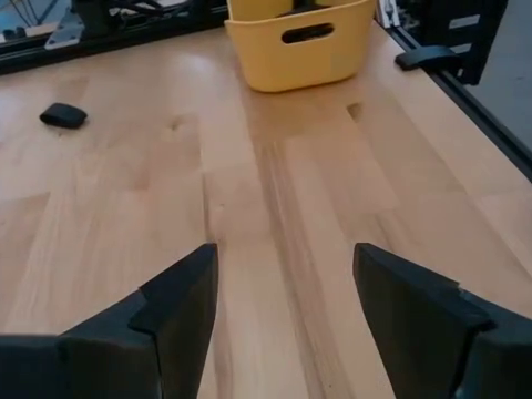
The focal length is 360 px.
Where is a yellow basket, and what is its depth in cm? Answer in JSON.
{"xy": [284, 65], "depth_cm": 34.1}
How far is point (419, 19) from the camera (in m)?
0.541
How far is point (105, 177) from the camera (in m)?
0.323
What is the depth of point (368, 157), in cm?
28.9
